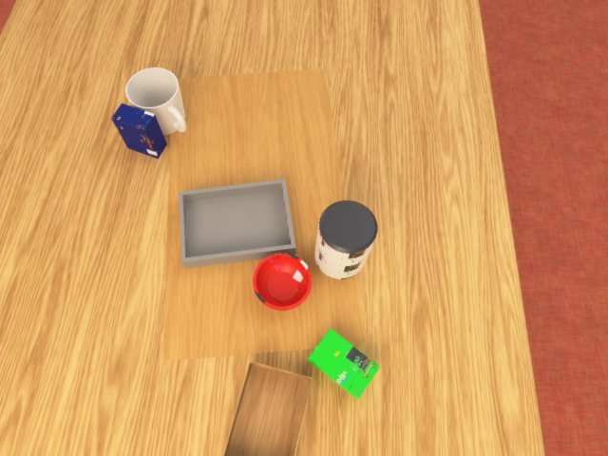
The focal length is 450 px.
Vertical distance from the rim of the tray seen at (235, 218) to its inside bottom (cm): 2.1
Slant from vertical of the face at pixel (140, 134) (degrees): 0
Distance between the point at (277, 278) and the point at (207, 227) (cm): 13.4
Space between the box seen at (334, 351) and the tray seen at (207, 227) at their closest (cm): 12.2
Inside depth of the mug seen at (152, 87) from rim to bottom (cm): 7.3
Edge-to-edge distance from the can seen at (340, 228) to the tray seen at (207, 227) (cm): 2.8
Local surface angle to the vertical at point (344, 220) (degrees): 90
